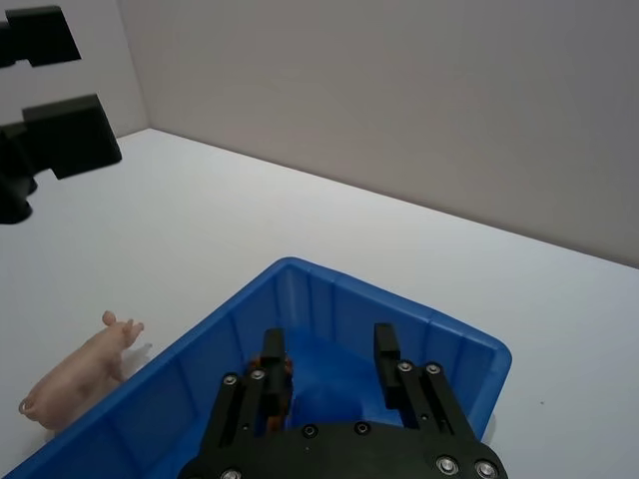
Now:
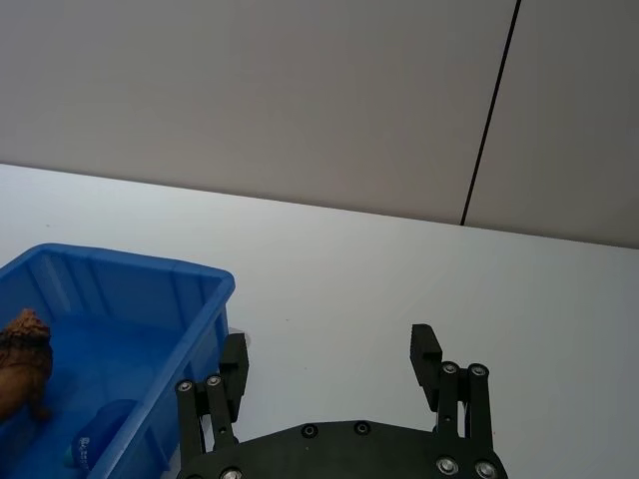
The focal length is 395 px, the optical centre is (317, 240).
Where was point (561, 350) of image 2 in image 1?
out of view
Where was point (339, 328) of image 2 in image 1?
[622, 440]
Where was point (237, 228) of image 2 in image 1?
[465, 258]
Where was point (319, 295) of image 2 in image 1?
[582, 378]
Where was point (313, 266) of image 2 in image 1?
[569, 332]
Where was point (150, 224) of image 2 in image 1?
[368, 235]
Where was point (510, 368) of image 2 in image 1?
out of view
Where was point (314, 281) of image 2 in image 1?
[573, 355]
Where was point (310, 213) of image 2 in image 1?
[557, 254]
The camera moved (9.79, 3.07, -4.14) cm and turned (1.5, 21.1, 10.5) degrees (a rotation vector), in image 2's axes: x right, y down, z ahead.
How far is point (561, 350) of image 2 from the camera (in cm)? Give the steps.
In image 1: out of view, so can't triangulate
Depth by eye ~ 34.6 cm
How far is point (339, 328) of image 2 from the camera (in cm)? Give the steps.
In image 1: (622, 440)
Lens distortion: small
Corrected for the turn = (622, 440) rotated by (-1.5, -21.1, -10.5) degrees = (462, 377)
Parallax in x = 462 - 339 = 123 px
Pixels from centre = 462 - 317 = 145 px
Depth = (focal length * move right - pixels from centre * move ahead) / parallax = (395 * 9.79 - 145 * (-4.14)) / 123 = (3867.05 - (-600.3)) / 123 = 4467.35 / 123 = 36.3 cm
